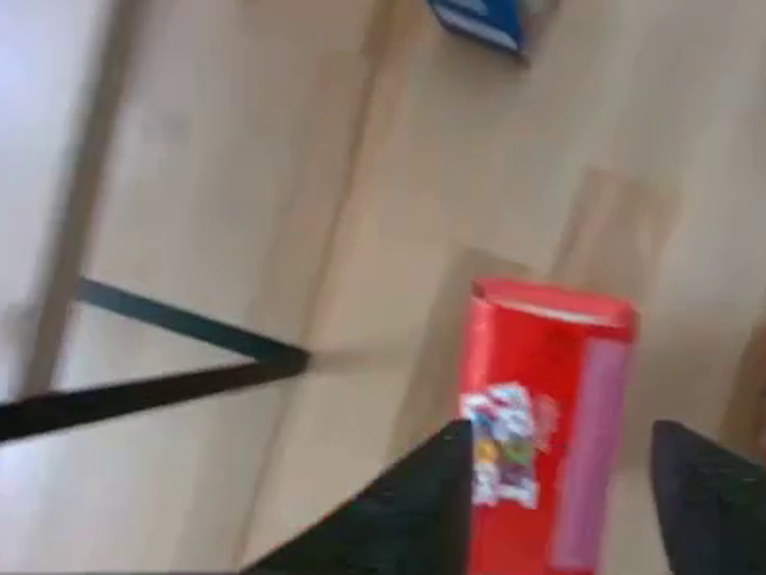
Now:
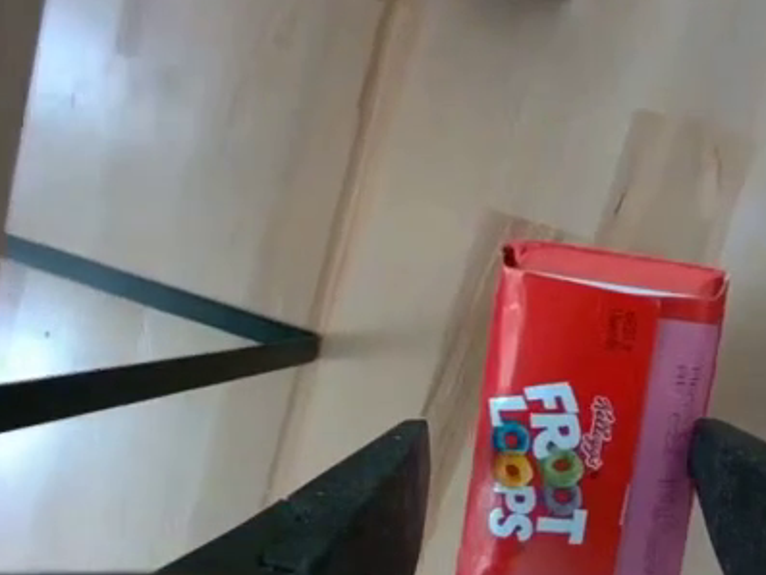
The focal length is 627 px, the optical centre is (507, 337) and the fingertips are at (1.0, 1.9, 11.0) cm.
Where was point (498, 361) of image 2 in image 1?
[470, 368]
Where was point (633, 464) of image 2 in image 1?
[570, 447]
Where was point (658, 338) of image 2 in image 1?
[587, 353]
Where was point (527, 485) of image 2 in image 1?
[493, 462]
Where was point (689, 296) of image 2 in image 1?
[609, 323]
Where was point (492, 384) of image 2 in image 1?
[465, 386]
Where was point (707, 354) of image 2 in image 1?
[621, 366]
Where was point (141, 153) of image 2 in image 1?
[151, 188]
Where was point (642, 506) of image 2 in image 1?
[578, 481]
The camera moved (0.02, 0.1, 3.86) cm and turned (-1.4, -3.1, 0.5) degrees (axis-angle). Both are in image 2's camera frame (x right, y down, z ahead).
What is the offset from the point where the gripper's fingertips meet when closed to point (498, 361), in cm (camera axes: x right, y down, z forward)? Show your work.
Match in image 1: (470, 368)
Lens distortion: small
Corrected for the turn = (470, 368) rotated by (1.4, 3.1, -0.5) degrees = (504, 353)
Parallax in y = 353 - 361 = -8 px, too small to triangulate
Depth by eye ~ 10.9 cm
Right of the camera = (x - centre x) * depth / focal length = (498 - 507) * 10.9 / 627 = -0.2 cm
Down from the camera = (y - centre y) * depth / focal length = (361 - 337) * 10.9 / 627 = 0.4 cm
Offset = (right, down, depth) - fingertips = (-0.2, 0.4, 10.9) - (1.0, 1.9, 11.0) = (-1.2, -1.5, -0.1) cm
If I closed now, would that point be between the fingertips? maybe
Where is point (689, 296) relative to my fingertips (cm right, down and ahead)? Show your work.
Match in image 1: (609, 323)
Lens distortion: small
Corrected for the turn = (609, 323) rotated by (1.4, 3.1, -0.5) degrees = (644, 306)
Parallax in x = 644 - 689 = -45 px
Pixels from centre = 644 - 507 = 137 px
Depth = (focal length * move right - pixels from centre * move ahead) / parallax = (627 * 0.02 - 137 * 3.86) / (-45) = (12.54 - 528.82) / (-45) = -516.28 / (-45) = 11.5 cm
Right of the camera = (x - centre x) * depth / focal length = (689 - 507) * 11.5 / 627 = 3.3 cm
Down from the camera = (y - centre y) * depth / focal length = (296 - 337) * 11.5 / 627 = -0.8 cm
Offset = (right, down, depth) - fingertips = (3.3, -0.8, 11.5) - (1.0, 1.9, 11.0) = (2.3, -2.7, 0.5) cm
If I closed now, would that point be between the fingertips? no
